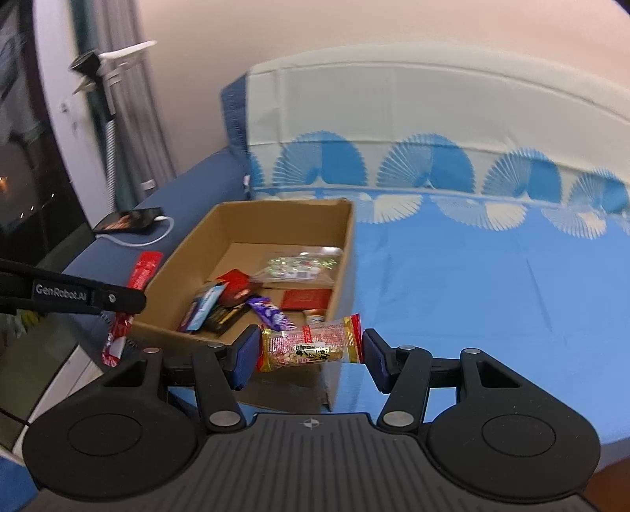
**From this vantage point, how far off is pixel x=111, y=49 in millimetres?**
Estimated at 660 mm.

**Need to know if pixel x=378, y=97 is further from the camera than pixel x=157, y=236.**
Yes

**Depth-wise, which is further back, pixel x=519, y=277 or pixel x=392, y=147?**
My answer is pixel x=392, y=147.

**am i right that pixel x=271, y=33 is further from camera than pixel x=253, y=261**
Yes

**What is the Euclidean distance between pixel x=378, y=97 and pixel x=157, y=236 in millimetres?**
I'd say 612 mm.

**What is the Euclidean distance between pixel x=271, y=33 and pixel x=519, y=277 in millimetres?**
They're about 974 mm apart.

